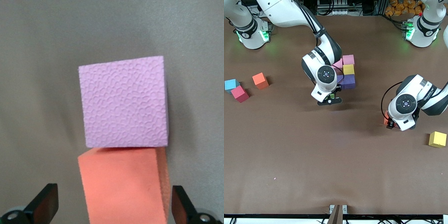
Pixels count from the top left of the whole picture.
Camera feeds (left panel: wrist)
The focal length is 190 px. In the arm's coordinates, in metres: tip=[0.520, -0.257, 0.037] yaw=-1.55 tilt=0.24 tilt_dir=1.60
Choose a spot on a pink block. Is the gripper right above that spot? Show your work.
Pink block: pixel (125, 102)
Spot straight below the gripper: (115, 195)
Offset right in the image ≈ 0.016 m
Offset up in the image ≈ 0.078 m
Image right, in the arm's axes = (cos(yaw), sin(yaw)) = (cos(-1.55), sin(-1.55)) = (0.021, -1.000)
Image up, in the arm's axes = (-sin(yaw), cos(yaw)) = (1.000, 0.021)
Move = offset right × image right + offset up × image up = 0.016 × (0.021, -1.000) + 0.078 × (1.000, 0.021) = (0.078, -0.014) m
Target = tip + move = (0.520, -0.257) + (0.078, -0.014) = (0.598, -0.271) m
Length of the move = √(0.078² + (-0.014)²) = 0.079 m
Lined up (within 0.02 m)? 0.079 ≥ 0.02, so no
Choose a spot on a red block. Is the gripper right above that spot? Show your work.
Red block: pixel (123, 187)
Spot straight below the gripper: (115, 195)
Offset right in the image ≈ 0.012 m
Offset up in the image ≈ 0.014 m
Image right, in the arm's axes = (cos(yaw), sin(yaw)) = (cos(-1.55), sin(-1.55)) = (0.021, -1.000)
Image up, in the arm's axes = (-sin(yaw), cos(yaw)) = (1.000, 0.021)
Move = offset right × image right + offset up × image up = 0.012 × (0.021, -1.000) + 0.014 × (1.000, 0.021) = (0.014, -0.012) m
Target = tip + move = (0.520, -0.257) + (0.014, -0.012) = (0.534, -0.269) m
Length of the move = √(0.014² + (-0.012)²) = 0.018 m
Lined up (within 0.02 m)? 0.018 < 0.02, so yes
